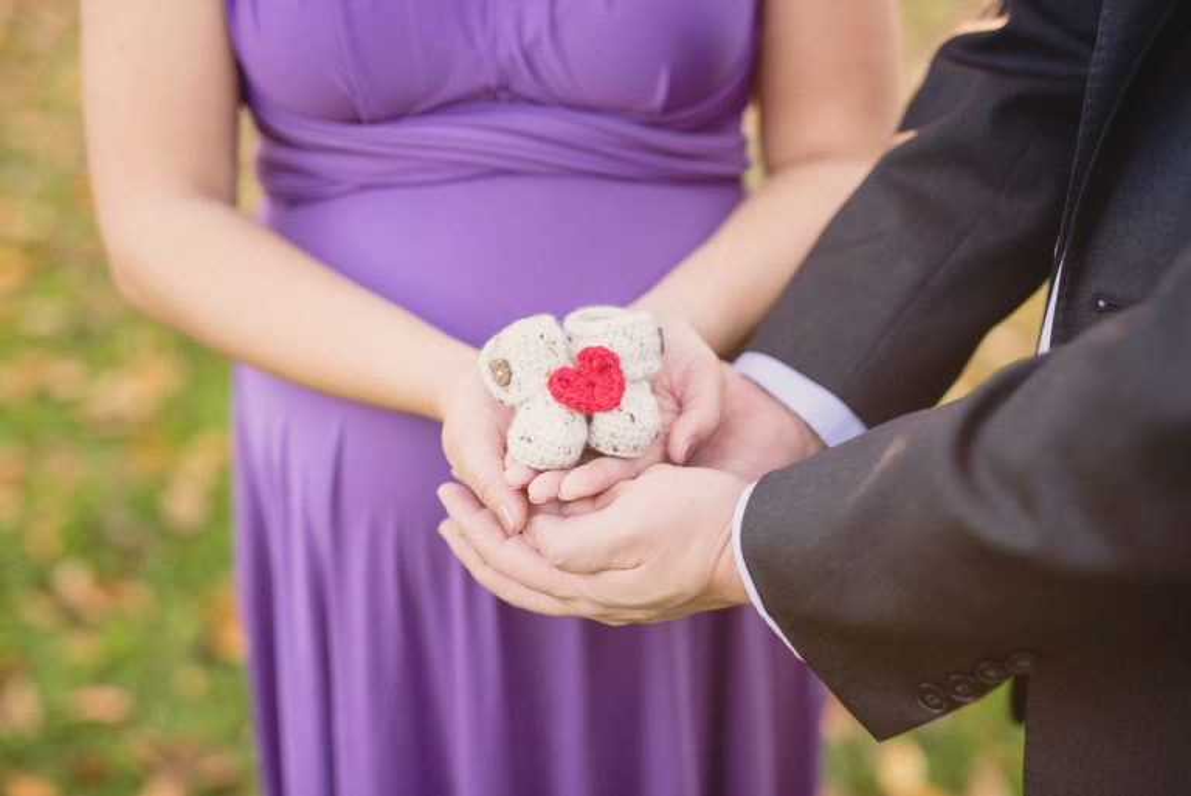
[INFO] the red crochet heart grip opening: 4.7 cm
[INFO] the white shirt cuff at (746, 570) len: 10.5 cm
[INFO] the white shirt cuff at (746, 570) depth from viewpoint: 83.8 cm
